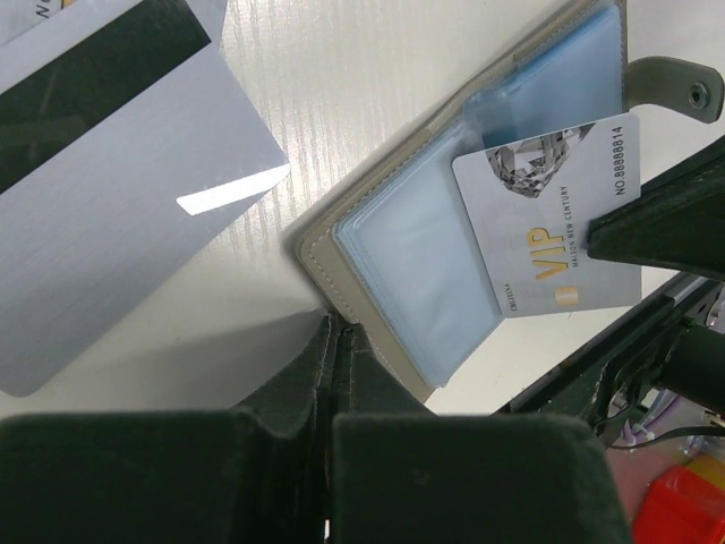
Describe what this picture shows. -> Dark gripper jaws hold the edge of an open card holder with clear plastic sleeves on a white surface, with a silver VIP card lying partly over it and other grey cards to the left.
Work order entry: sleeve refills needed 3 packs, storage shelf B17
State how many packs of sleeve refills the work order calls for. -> The work order calls for 3 packs of sleeve refills.
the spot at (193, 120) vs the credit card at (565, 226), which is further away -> Between the spot at (193, 120) and the credit card at (565, 226), the more distant from the lens is the credit card at (565, 226).
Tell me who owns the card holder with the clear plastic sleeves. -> Can't tell from the photo.
